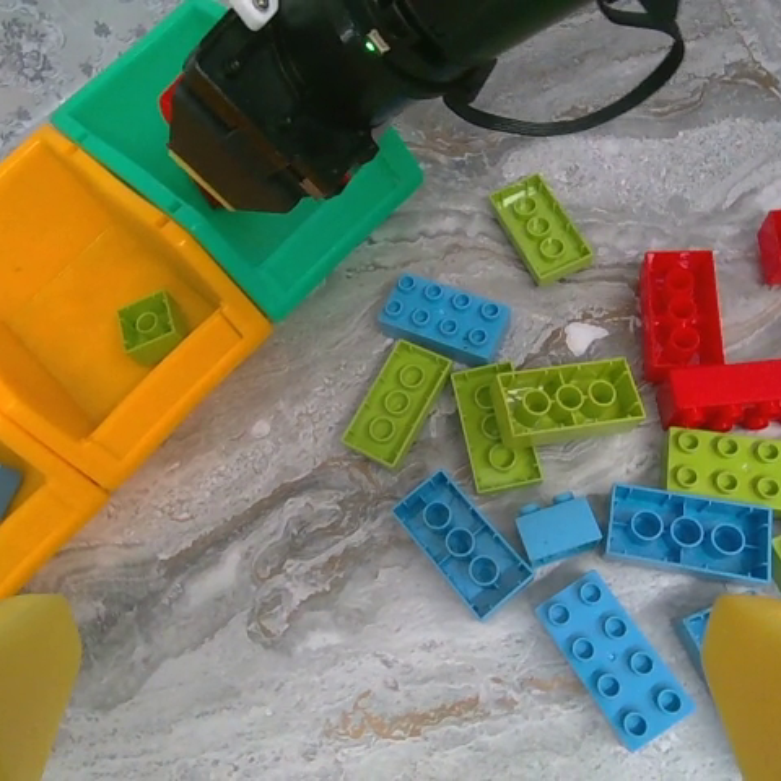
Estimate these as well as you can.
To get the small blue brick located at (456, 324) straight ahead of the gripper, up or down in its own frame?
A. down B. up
A
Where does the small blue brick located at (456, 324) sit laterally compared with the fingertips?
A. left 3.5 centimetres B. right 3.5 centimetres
B
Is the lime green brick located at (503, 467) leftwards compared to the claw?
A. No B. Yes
A
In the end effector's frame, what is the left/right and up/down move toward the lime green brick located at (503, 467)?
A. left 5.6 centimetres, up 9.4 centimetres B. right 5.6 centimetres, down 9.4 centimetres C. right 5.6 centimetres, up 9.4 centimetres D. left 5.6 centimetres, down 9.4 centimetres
B
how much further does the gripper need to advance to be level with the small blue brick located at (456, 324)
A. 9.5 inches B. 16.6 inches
A
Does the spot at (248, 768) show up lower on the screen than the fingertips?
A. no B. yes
B
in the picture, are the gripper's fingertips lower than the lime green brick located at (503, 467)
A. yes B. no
A
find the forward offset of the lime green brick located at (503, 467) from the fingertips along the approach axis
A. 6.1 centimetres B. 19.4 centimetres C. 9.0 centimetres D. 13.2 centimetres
B
